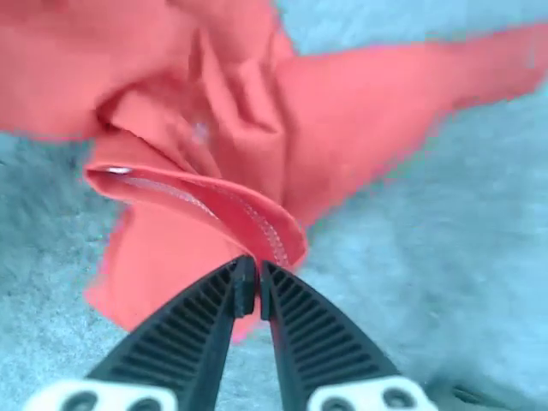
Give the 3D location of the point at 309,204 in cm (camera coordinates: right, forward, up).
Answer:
(1.6, 21.8, 0.1)

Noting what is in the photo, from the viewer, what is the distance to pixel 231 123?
0.20 meters

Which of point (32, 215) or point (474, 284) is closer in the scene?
point (32, 215)

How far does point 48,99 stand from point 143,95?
44mm

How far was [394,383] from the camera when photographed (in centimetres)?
7.6

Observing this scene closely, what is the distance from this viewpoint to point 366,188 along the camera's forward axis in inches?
9.12

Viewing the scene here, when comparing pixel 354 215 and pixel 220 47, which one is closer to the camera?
pixel 220 47

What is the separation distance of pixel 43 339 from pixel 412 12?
285mm

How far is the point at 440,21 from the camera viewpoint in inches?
8.29

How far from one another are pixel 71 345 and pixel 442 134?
0.845 ft

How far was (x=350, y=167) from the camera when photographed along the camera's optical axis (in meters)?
0.21

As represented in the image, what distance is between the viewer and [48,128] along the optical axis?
0.642 feet

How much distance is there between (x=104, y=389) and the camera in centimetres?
7.1

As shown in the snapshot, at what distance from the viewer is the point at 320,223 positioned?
0.769 feet

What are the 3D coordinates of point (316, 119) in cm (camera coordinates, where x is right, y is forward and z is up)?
(1.8, 20.6, 4.6)

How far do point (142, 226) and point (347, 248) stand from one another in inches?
4.77

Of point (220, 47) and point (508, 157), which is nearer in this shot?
point (220, 47)

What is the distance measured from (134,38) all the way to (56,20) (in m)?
0.04

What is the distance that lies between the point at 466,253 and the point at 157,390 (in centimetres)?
22.6

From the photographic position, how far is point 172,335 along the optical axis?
9.1cm

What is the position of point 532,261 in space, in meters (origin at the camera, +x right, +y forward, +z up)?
(0.165, 0.255, -0.037)
